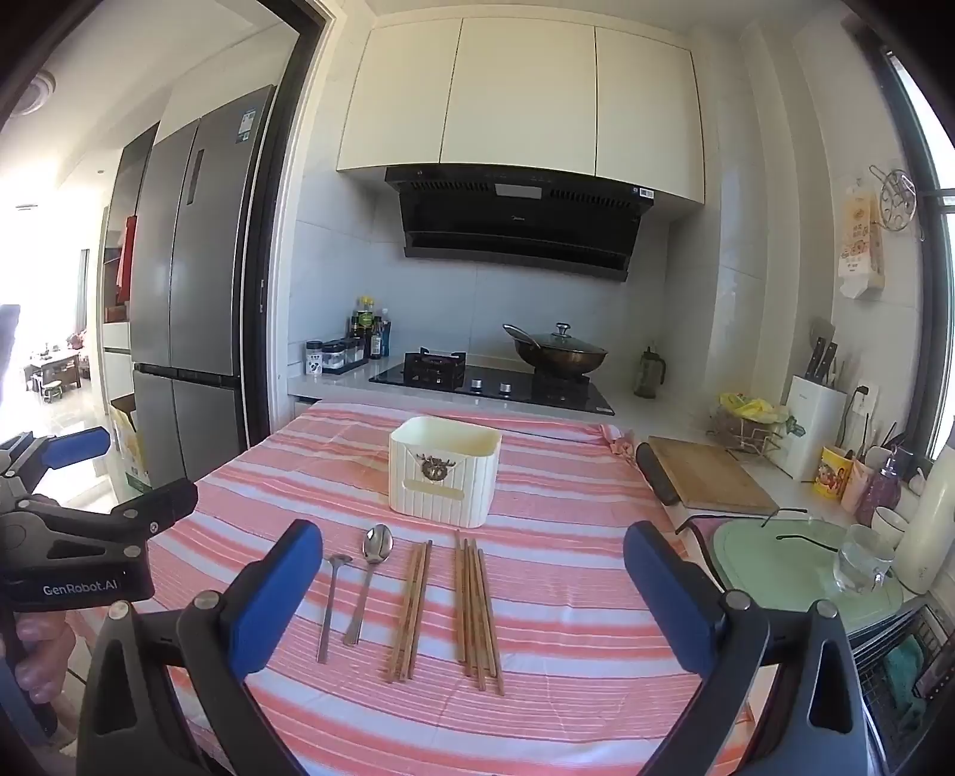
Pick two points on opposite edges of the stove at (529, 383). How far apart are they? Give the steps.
Actual size: about 69.6 cm
Endpoints: (401, 365), (599, 393)
Size in the image = sqrt((599 - 401)^2 + (393 - 365)^2) = 200 px
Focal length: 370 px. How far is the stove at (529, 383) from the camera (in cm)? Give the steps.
Distance = focal length * actual size / size in the image = 370 * 69.6 / 200 = 128.8 cm
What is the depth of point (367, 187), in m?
1.26
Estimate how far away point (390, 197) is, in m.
1.38
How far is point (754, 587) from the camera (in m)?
0.31
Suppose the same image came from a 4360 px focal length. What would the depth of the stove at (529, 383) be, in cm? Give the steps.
Distance = focal length * actual size / size in the image = 4360 * 69.6 / 200 = 1517.3 cm
